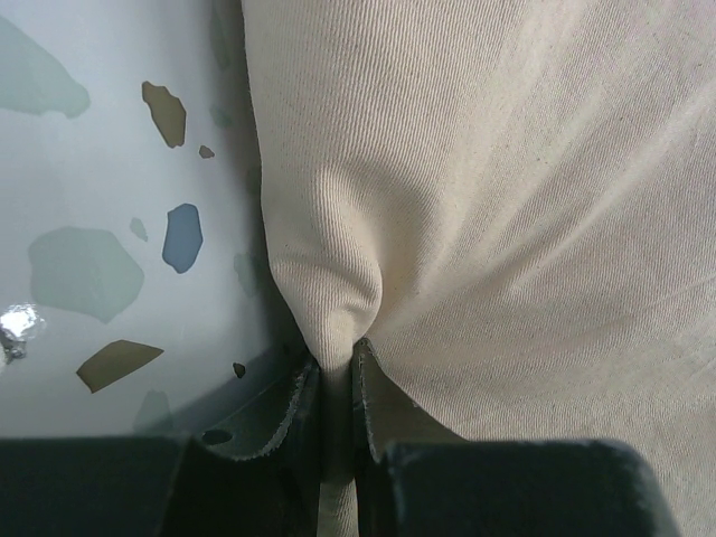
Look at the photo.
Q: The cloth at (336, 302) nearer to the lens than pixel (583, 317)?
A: yes
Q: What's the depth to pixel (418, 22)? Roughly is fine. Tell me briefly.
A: Roughly 10 centimeters.
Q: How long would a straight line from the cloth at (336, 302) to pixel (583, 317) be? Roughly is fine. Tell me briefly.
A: Around 10 centimeters, point to point.
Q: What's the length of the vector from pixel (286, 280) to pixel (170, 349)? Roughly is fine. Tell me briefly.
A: 3 centimeters
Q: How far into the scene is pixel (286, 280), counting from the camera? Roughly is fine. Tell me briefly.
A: 11 centimeters or so.
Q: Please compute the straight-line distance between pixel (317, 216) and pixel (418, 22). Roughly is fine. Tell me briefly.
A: Approximately 5 centimeters.
